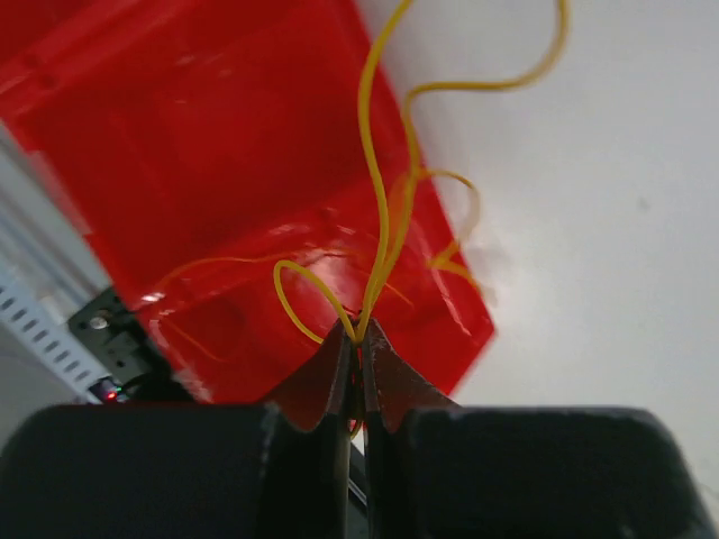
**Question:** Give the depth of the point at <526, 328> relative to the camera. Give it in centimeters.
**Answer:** 31.1 centimeters

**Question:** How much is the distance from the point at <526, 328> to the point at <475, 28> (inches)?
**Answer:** 7.7 inches

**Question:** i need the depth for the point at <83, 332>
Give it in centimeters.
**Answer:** 33.6 centimeters

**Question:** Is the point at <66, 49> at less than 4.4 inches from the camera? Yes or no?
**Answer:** no

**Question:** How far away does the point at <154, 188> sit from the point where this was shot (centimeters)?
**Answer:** 28.4 centimeters

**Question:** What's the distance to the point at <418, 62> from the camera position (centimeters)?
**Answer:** 25.6 centimeters

